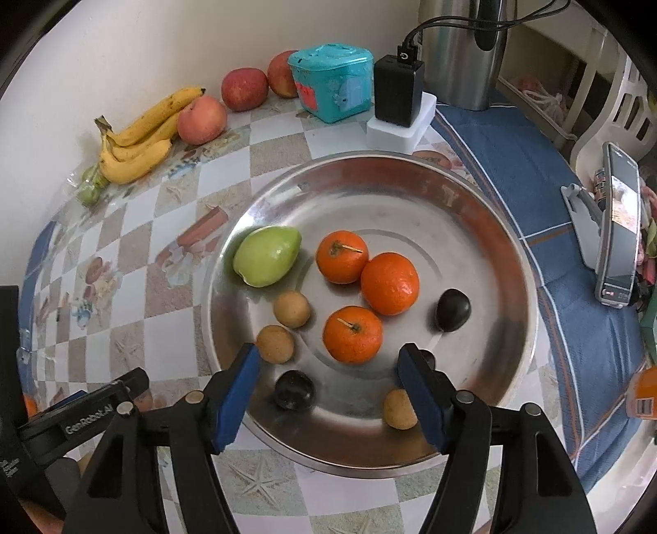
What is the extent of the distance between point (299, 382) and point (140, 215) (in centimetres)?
29.0

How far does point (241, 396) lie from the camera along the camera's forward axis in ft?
0.270

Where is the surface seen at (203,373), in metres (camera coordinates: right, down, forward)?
(-0.101, 0.074, 0.177)

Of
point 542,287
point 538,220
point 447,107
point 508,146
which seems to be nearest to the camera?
point 542,287

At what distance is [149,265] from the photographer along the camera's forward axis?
22.4cm

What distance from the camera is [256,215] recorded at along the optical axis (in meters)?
0.191

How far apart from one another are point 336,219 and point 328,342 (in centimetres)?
10.6

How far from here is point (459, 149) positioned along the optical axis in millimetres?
226

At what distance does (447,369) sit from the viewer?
0.155m

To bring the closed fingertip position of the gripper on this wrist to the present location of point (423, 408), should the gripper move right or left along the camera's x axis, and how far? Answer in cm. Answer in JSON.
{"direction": "right", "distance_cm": 3.3}

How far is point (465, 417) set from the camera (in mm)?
61

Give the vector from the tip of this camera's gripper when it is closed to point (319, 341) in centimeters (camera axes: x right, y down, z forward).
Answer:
(-0.7, 0.6, 4.6)

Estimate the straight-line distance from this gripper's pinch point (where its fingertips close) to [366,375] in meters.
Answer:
0.050

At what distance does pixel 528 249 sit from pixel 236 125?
15.22 inches

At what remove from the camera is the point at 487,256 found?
0.167 meters

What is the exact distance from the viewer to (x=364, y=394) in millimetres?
158

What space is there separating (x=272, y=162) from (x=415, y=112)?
0.158 metres

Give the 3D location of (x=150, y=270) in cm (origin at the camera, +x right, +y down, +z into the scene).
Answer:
(-18.9, -1.3, 22.1)

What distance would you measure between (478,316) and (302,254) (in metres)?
0.146

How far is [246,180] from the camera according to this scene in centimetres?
24.0

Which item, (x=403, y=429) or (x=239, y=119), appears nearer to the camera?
(x=403, y=429)

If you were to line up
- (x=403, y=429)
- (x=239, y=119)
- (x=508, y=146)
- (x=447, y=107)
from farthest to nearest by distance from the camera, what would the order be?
(x=239, y=119) → (x=447, y=107) → (x=508, y=146) → (x=403, y=429)

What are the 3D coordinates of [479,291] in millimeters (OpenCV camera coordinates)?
(116, 7, 168)

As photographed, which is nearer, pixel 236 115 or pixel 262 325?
pixel 262 325

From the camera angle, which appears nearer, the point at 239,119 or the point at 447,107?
the point at 447,107

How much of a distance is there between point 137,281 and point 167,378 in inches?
4.55

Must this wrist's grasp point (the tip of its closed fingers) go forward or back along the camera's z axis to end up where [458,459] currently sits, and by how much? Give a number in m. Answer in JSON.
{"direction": "back", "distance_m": 0.083}
